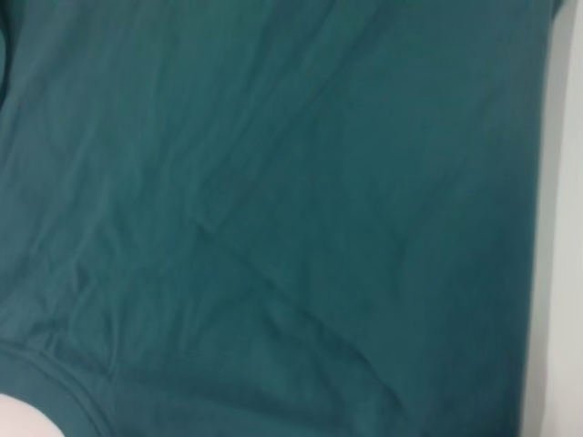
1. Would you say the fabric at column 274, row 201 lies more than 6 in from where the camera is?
Yes.
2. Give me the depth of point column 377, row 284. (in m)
0.23 m.
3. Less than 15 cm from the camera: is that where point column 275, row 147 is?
No.
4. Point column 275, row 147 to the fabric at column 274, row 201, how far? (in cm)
3 cm.
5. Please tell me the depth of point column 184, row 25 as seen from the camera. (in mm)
317 mm.
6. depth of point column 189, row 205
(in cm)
28 cm.
